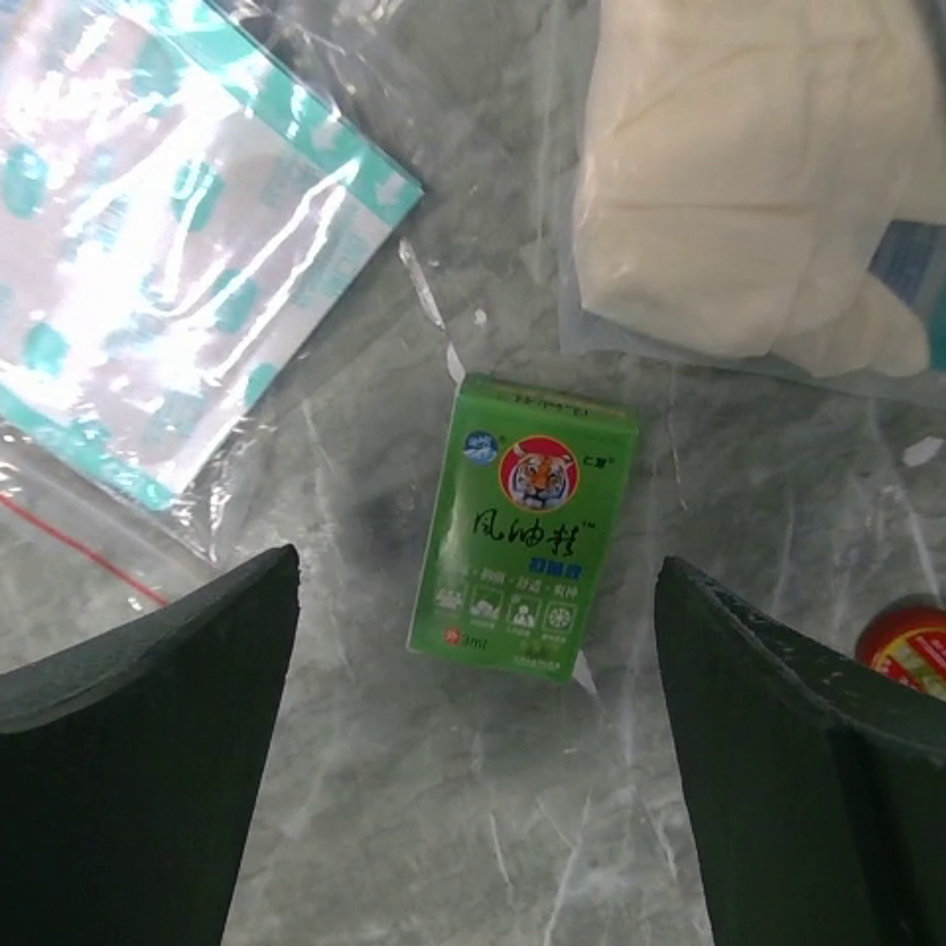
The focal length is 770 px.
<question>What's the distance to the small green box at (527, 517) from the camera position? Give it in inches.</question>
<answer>5.9 in</answer>
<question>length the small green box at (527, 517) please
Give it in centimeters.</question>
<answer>5.9 cm</answer>
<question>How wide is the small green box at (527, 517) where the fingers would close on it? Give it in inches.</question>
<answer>1.4 in</answer>
